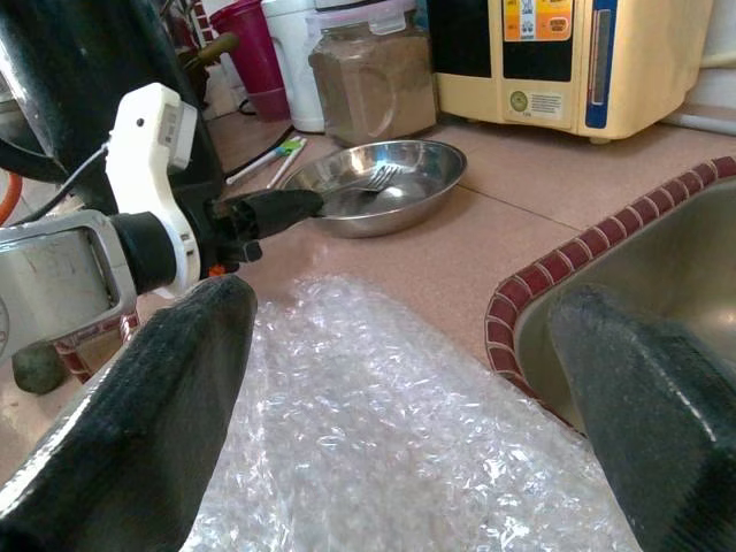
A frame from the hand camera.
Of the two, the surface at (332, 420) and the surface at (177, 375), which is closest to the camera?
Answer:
The surface at (177, 375)
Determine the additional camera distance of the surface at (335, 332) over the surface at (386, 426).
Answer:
4.6 centimetres
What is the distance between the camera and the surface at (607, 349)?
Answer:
7.7 centimetres
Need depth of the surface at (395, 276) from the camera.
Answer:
31.4 centimetres
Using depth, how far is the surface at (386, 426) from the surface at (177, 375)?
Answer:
12.7 centimetres
